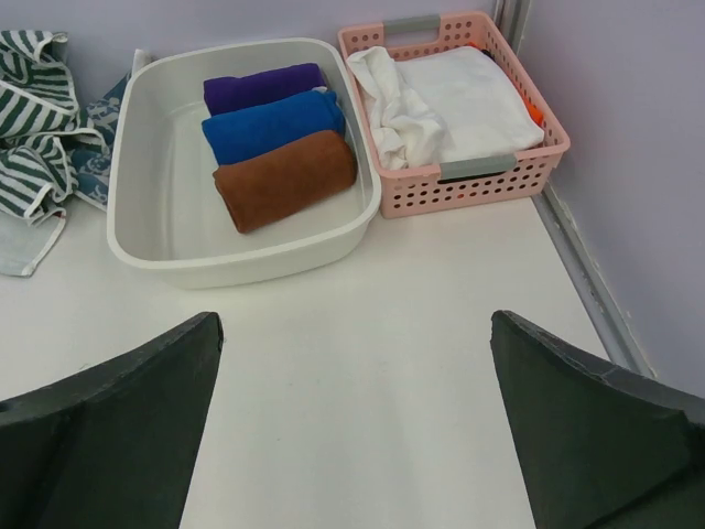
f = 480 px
closer one (point (424, 25), point (641, 171)):
point (641, 171)
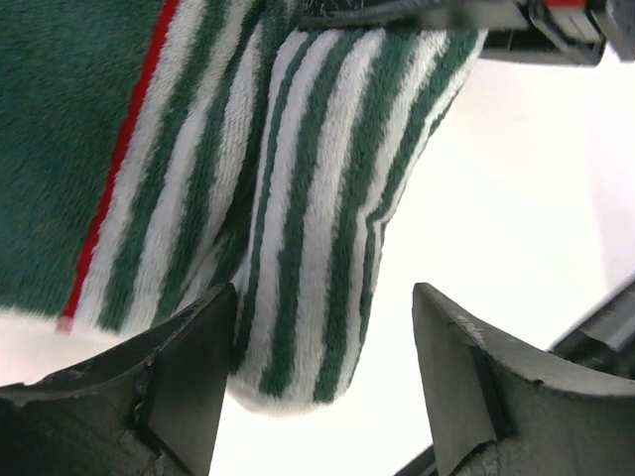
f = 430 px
closer one (point (340, 311), point (428, 245)):
point (340, 311)
